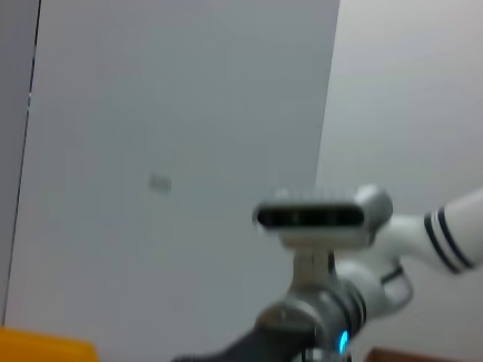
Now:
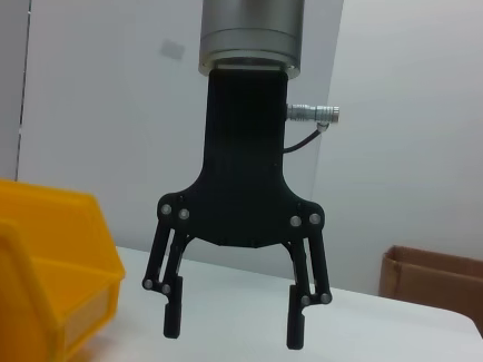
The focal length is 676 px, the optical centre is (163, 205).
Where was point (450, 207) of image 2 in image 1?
[426, 308]
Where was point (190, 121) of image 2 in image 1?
[177, 249]
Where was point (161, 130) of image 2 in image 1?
[149, 258]
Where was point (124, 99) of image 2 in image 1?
[112, 228]
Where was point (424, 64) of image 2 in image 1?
[392, 169]
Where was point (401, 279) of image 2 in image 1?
out of view
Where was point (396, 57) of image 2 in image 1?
[366, 163]
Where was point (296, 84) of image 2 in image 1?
hidden
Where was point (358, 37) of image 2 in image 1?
[329, 144]
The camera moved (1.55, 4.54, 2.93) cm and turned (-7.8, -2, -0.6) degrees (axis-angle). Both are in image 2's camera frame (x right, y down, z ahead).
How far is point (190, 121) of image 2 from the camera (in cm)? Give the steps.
In image 1: (177, 249)
Lens distortion: small
With the camera's turn undone = (177, 249) rotated by (7.8, 2, 0.6) degrees = (201, 157)
Parallax in y = 157 - 121 = 36 px
Pixels from centre = 157 - 205 = -48 px
Depth = (focal length · move down - pixels from centre · move ahead) / parallax = (676 · 4.54 - (-48) · 2.93) / 36 = (3069.04 - (-140.64)) / 36 = 3209.68 / 36 = 89.2 cm
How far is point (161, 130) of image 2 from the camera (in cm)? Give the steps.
In image 1: (149, 258)
Lens distortion: small
With the camera's turn undone = (149, 258) rotated by (7.8, 2, 0.6) degrees = (173, 166)
Parallax in y = 166 - 130 = 36 px
Pixels from centre = 166 - 205 = -39 px
Depth = (focal length · move down - pixels from centre · move ahead) / parallax = (676 · 4.54 - (-39) · 2.93) / 36 = (3069.04 - (-114.27)) / 36 = 3183.31 / 36 = 88.4 cm
